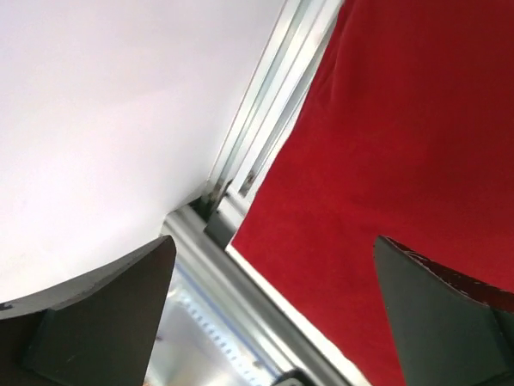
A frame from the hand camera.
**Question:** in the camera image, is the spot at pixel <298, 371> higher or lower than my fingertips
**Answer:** lower

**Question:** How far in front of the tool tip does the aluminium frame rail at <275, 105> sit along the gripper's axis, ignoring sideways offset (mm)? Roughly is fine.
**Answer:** 133

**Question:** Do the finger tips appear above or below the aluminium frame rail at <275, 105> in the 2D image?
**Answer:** below

